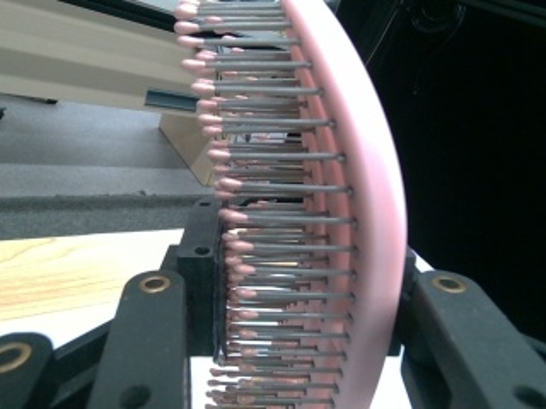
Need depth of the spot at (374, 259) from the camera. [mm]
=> 75 mm
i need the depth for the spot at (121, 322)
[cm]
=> 6.2 cm
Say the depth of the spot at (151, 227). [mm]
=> 1334 mm
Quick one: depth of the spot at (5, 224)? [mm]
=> 1062 mm
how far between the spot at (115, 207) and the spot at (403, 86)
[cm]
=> 112.6 cm
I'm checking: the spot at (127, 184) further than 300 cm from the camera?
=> no
